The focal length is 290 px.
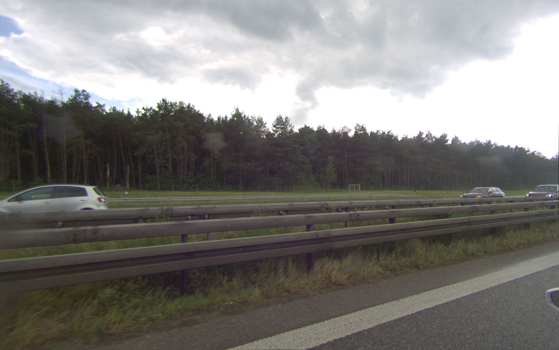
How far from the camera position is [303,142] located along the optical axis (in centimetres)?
6906

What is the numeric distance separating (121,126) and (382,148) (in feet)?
175

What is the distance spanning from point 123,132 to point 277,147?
25.5 m

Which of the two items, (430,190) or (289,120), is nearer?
(289,120)

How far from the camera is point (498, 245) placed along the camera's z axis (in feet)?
20.6

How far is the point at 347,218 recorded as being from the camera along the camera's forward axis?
205 inches

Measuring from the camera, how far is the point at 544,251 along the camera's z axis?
19.1 ft

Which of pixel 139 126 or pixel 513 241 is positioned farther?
pixel 139 126

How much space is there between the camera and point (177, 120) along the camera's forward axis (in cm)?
4399

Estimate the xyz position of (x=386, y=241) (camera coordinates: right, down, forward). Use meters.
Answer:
(2.02, 1.20, 5.55)

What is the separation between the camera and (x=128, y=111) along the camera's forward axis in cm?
5198

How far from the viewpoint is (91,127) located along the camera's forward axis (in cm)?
4020

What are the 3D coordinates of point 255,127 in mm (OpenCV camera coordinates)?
(-5088, -9281, 55768)

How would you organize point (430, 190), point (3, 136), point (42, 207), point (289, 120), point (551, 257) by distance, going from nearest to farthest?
point (42, 207) → point (551, 257) → point (3, 136) → point (289, 120) → point (430, 190)

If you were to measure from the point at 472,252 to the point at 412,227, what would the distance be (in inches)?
51.2

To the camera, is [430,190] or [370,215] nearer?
[370,215]

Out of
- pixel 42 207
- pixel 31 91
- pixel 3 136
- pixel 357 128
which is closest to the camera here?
pixel 42 207

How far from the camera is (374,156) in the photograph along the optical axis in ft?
221

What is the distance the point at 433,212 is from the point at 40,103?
52.0 meters

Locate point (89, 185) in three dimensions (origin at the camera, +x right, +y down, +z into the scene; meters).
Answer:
(-7.57, 0.30, 11.30)

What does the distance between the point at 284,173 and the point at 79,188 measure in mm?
45515

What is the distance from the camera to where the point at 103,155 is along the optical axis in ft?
164

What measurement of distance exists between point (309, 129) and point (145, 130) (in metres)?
39.1
